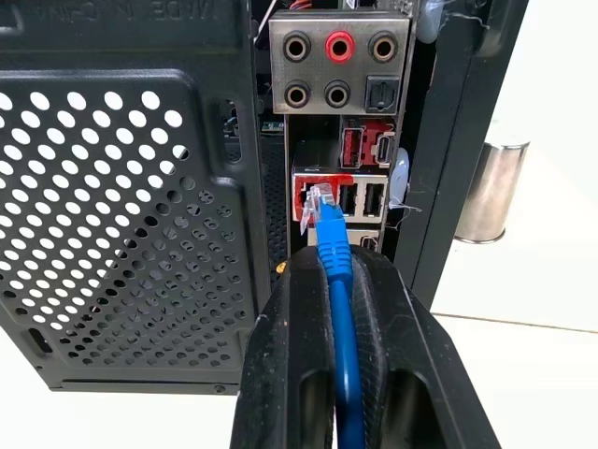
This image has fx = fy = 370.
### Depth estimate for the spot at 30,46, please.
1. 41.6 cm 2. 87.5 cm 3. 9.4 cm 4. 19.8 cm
3. 9.4 cm

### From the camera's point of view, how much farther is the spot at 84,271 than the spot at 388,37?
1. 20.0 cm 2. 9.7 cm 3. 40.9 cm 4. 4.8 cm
4. 4.8 cm

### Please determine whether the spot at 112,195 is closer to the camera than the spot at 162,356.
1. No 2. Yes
2. Yes

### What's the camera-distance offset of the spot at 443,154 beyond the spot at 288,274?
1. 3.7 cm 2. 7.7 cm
1. 3.7 cm

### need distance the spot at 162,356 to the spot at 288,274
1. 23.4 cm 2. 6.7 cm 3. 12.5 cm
3. 12.5 cm

